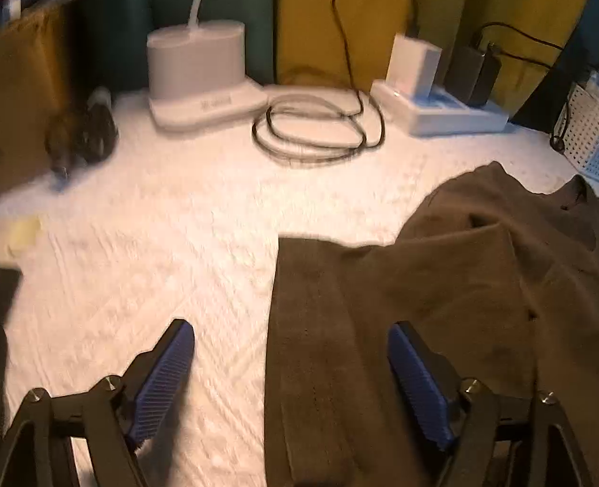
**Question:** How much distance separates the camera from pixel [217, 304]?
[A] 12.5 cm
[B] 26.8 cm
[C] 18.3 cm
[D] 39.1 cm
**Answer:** [A] 12.5 cm

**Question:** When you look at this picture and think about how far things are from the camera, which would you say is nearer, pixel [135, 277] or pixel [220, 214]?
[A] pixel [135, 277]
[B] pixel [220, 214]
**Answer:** [A] pixel [135, 277]

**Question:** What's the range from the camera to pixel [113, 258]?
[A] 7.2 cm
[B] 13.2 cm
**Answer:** [B] 13.2 cm

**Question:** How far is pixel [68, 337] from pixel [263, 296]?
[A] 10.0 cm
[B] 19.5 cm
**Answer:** [A] 10.0 cm

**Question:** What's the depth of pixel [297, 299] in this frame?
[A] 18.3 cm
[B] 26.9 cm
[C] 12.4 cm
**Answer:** [C] 12.4 cm

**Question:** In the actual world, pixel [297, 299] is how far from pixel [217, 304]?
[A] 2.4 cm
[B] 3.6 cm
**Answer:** [B] 3.6 cm

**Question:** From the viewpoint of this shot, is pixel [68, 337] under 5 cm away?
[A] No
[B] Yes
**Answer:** [A] No

